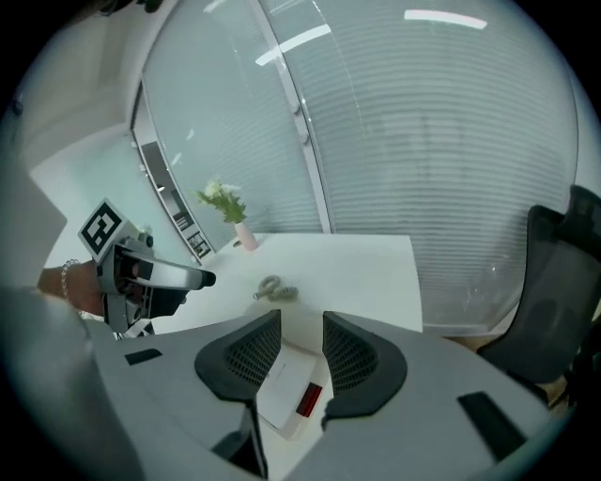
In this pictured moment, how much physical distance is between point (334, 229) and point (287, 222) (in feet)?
0.709

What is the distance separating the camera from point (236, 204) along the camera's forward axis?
50.9 cm

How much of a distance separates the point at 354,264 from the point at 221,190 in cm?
49.7

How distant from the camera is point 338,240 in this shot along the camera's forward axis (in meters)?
0.456

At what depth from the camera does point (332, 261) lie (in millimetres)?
382

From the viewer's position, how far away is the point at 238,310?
0.325 metres

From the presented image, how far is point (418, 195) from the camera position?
0.356 metres

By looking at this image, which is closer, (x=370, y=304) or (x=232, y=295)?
(x=370, y=304)

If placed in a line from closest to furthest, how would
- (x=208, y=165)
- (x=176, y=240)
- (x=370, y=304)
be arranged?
(x=370, y=304) → (x=208, y=165) → (x=176, y=240)

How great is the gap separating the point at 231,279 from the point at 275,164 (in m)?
0.446

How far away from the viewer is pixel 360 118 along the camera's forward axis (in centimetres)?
31.1

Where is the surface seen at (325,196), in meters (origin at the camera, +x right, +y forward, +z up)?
(0.085, 0.482, 0.149)

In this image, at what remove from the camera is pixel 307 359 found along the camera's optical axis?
19.7 cm

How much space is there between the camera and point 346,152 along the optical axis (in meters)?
0.385

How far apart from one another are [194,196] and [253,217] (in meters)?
0.528

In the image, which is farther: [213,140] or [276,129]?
[213,140]

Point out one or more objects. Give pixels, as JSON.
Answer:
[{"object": "telephone", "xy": [291, 390]}]

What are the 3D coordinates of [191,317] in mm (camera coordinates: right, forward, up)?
(-334, 335, -237)
